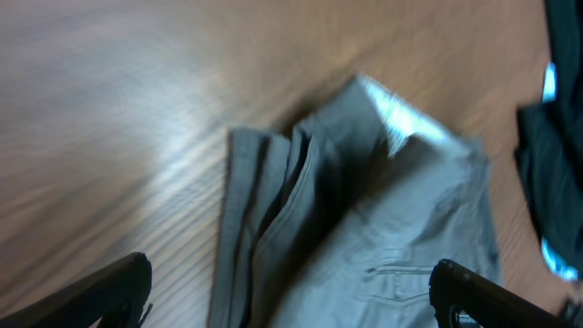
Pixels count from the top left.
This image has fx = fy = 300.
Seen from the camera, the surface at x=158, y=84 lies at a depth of twenty centimetres.
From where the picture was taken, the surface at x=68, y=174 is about seventeen centimetres away.
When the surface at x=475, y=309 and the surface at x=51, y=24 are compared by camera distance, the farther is the surface at x=51, y=24.
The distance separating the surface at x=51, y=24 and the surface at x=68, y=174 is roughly nine centimetres.
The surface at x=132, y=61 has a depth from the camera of nineteen centimetres.
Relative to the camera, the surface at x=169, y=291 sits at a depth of twenty centimetres.
